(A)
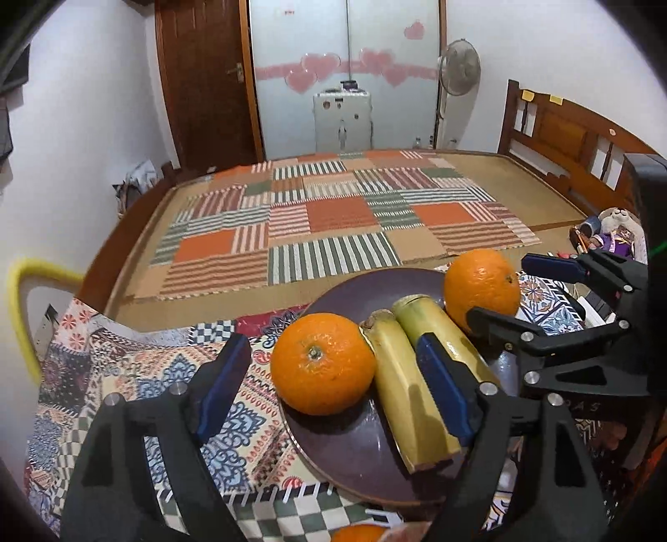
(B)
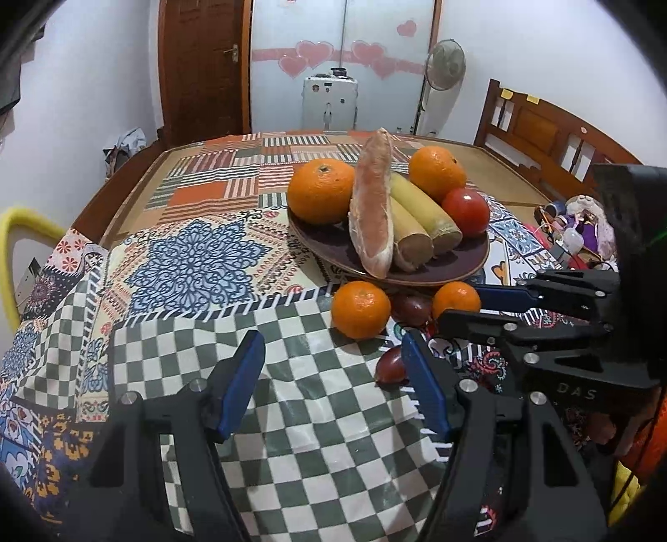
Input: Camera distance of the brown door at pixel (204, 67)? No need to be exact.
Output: 160 centimeters.
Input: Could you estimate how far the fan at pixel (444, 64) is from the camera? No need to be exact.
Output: 118 centimeters.
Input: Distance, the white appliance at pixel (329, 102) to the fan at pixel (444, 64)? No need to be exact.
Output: 85 centimeters.
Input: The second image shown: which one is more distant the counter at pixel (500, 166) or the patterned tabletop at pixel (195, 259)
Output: The counter.
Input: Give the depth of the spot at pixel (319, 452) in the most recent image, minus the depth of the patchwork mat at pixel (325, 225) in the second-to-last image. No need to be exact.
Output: -56 centimeters.
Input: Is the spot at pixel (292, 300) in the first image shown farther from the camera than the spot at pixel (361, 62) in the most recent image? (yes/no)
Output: No.
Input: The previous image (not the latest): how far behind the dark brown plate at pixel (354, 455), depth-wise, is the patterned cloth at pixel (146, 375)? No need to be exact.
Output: 5 centimeters.
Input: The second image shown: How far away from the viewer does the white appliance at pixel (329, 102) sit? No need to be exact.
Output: 142 centimeters.
